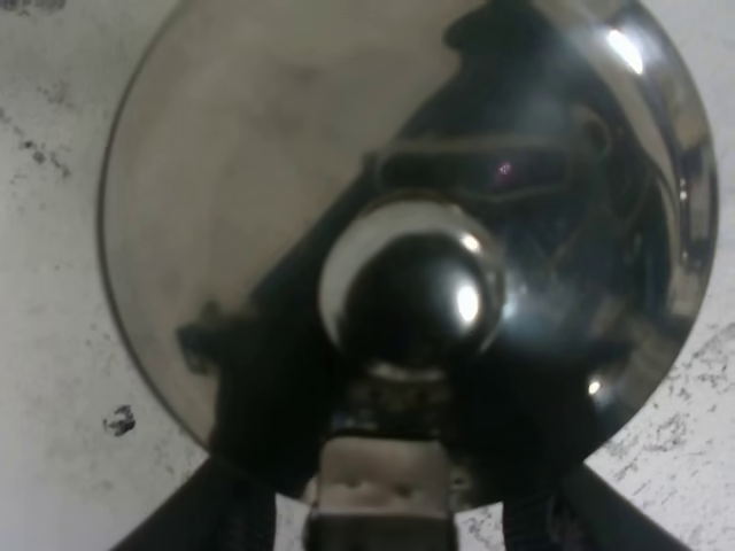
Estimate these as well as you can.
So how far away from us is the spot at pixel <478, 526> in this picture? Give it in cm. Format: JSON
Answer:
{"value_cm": 19.3}
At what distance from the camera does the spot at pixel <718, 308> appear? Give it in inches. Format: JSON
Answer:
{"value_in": 6.9}
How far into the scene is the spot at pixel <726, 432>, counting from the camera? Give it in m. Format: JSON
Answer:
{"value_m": 0.184}
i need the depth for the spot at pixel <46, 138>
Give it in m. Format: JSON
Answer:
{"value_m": 0.169}
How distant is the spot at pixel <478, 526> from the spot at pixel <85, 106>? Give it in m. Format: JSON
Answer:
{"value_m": 0.148}
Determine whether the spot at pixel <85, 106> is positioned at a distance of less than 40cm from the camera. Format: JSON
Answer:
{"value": true}
